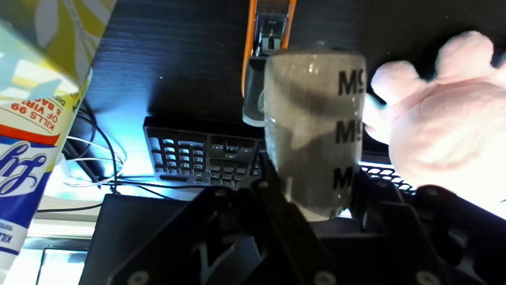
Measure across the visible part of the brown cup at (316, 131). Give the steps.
Actual size: about 4.7 cm
Opposite edges: (264, 128), (362, 134)
Size in the image = sqrt((362 - 264)^2 + (134 - 128)^2) = 98 px
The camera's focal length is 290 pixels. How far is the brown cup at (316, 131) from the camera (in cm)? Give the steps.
Depth = focal length * actual size / size in the image = 290 * 4.7 / 98 = 13.9 cm
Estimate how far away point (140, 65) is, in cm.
29.9
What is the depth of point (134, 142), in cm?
44.1
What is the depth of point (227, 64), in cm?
29.3
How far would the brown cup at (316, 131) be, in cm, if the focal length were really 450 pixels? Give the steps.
Depth = focal length * actual size / size in the image = 450 * 4.7 / 98 = 21.6 cm
